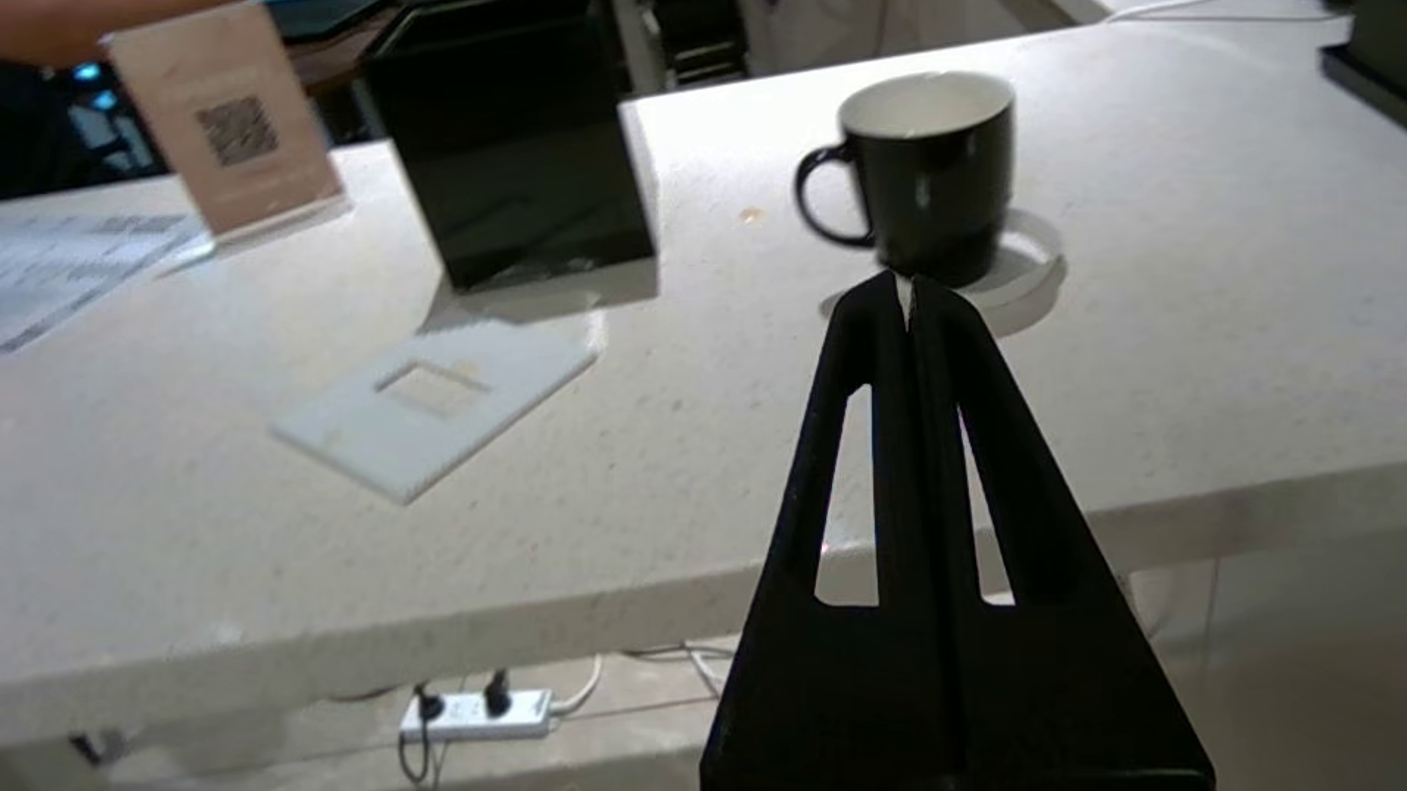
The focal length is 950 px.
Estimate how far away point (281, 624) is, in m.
0.391
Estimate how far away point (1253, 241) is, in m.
0.529
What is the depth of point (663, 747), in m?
1.312
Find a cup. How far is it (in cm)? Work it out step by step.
Position in the image: (934, 219)
Edges: (827, 147), (1010, 190)
Apparent size = sqrt((1010 - 827)^2 + (190 - 147)^2) = 188 px
True size: about 10.0 cm
Distance from the camera = focal length * true size / apparent size = 950 * 10.0 / 188 = 50.5 cm
